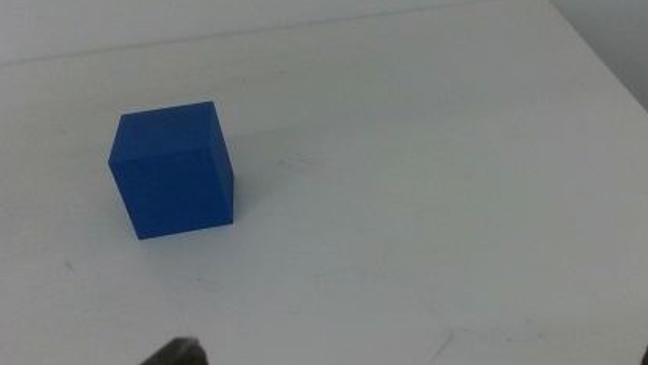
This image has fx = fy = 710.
Tell me the distance from the viewpoint to the point at (32, 306). Measure in millimeters.
Answer:
361 millimeters
what is distance of the blue cube at (169, 168) to the camera
Measure in millimeters.
Answer:
369 millimeters
depth check: the point at (27, 47) beyond the point at (216, 180)?
Answer:
yes
Check: the point at (343, 108) nearer than 1000 millimeters to camera?
Answer:
yes
Can you tell how far the point at (481, 265) is from the camera? Measure in millimeters.
Answer:
339 millimeters
camera to the point at (138, 94) distance pls
Measure in millimeters.
Answer:
555 millimeters
